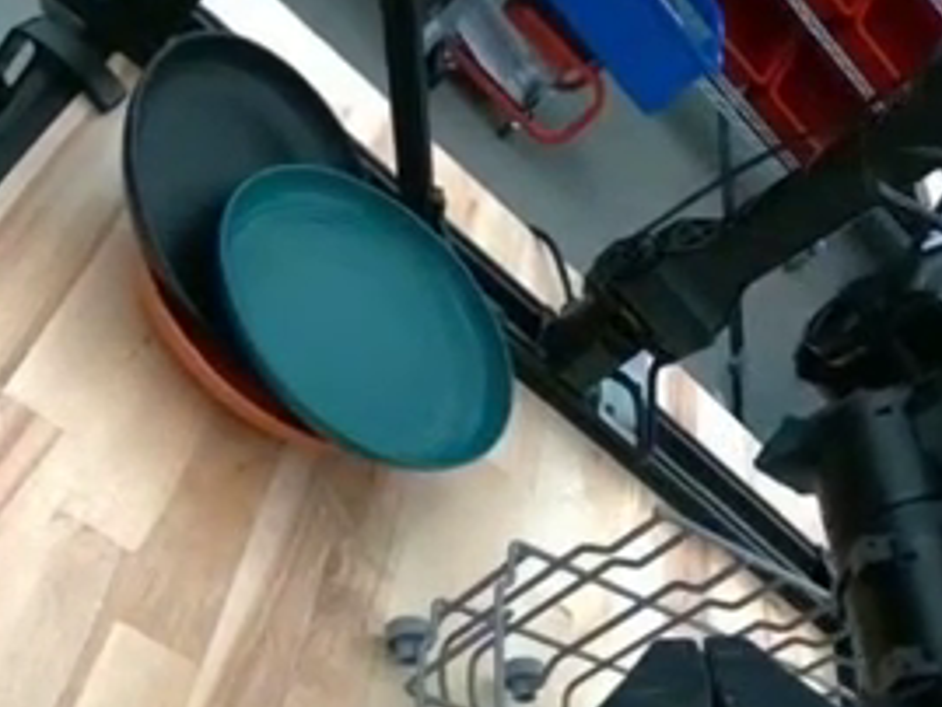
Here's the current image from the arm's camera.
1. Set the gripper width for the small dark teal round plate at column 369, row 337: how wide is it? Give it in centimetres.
It measures about 19.2 centimetres.
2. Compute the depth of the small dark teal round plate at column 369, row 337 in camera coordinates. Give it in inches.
The depth is 25.4 inches.
